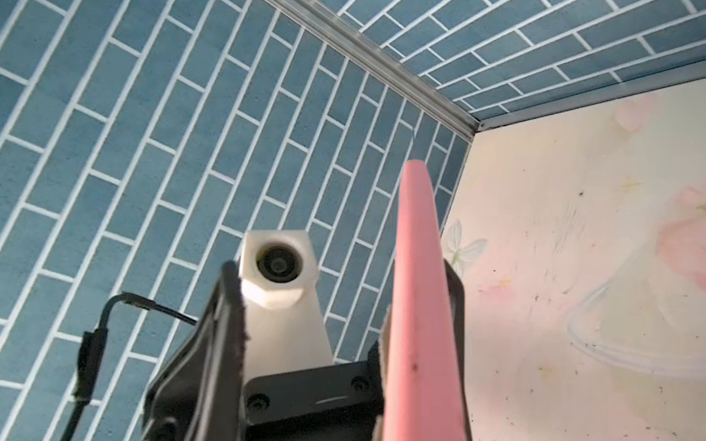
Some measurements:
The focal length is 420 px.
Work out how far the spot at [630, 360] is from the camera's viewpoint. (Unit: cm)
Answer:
roughly 37.4 centimeters
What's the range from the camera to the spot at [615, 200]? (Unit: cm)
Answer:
roughly 45.3 centimeters
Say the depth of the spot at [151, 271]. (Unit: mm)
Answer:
roughly 625 millimeters
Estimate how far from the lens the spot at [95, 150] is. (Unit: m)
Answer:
roughly 0.599 meters
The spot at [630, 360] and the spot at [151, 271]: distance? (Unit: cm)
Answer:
roughly 59.4 centimeters
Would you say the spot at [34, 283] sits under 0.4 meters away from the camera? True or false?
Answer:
false
